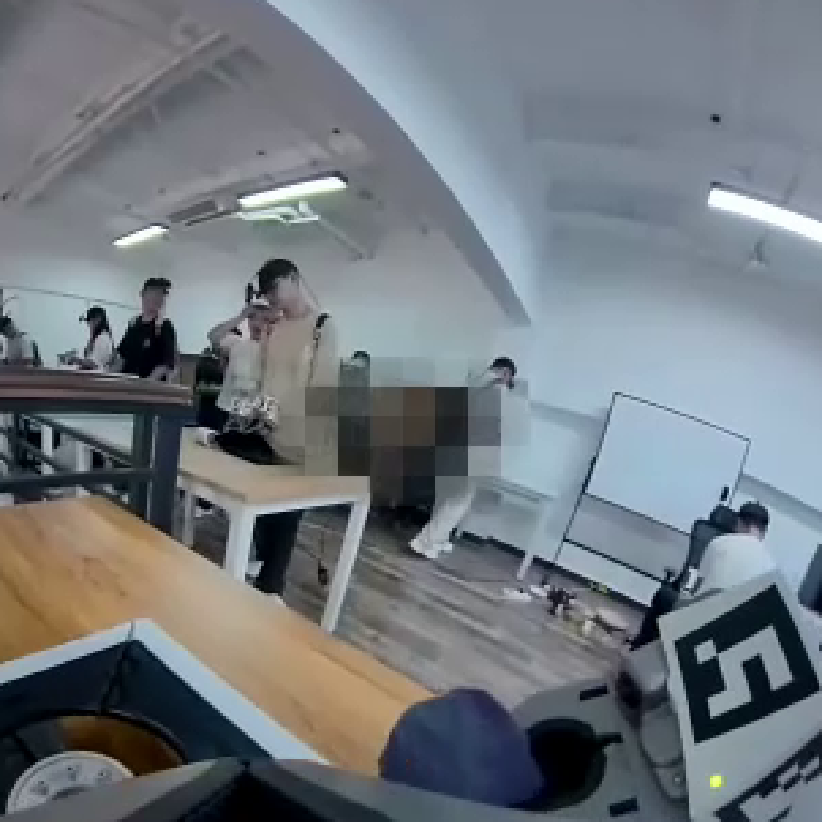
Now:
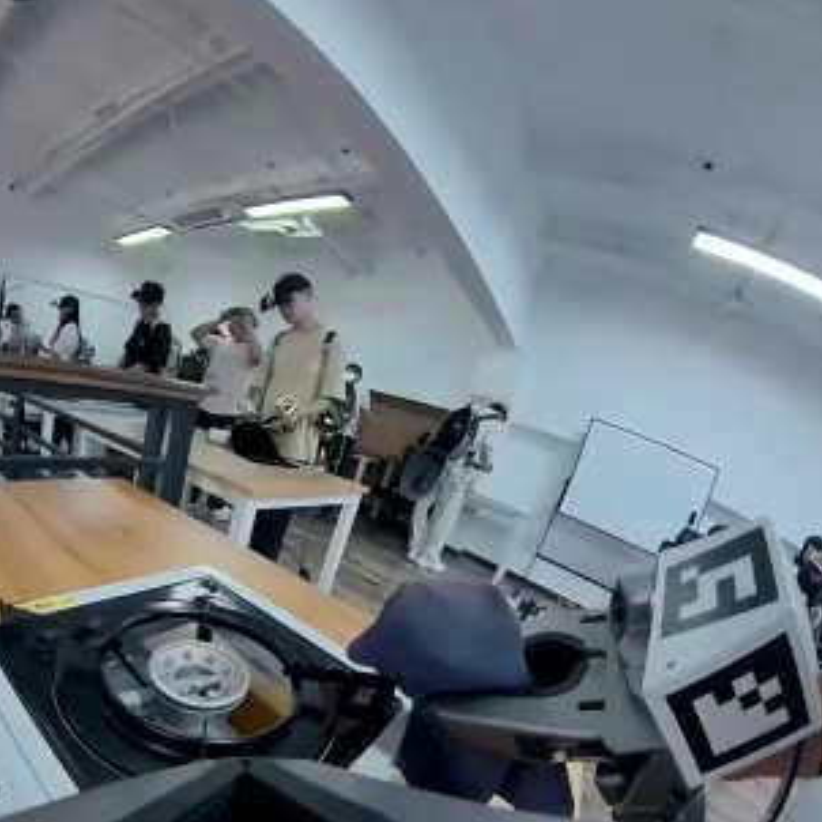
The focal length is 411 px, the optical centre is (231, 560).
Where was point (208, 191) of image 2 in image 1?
[200, 185]
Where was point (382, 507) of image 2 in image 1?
[401, 498]
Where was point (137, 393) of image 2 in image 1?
[120, 401]
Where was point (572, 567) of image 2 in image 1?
[603, 551]
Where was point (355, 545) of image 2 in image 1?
[372, 540]
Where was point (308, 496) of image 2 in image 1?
[311, 497]
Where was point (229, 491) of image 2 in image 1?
[225, 497]
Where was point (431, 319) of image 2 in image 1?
[440, 299]
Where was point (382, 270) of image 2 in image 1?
[385, 252]
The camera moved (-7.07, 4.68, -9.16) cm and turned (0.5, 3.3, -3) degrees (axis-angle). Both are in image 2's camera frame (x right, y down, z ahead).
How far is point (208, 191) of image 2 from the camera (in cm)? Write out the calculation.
In image 1: (200, 185)
Lens distortion: too large to triangulate
Depth by eye ≈ 358.4 cm
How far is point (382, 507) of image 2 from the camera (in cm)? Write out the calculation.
In image 1: (401, 498)
Lens distortion: small
Without the rotation = (401, 498) rotated by (-0.5, -3.3, 3) degrees = (377, 511)
Shift in x = 377 − 382 = -5 px, too small to triangulate
Depth by eye ≈ 418.6 cm
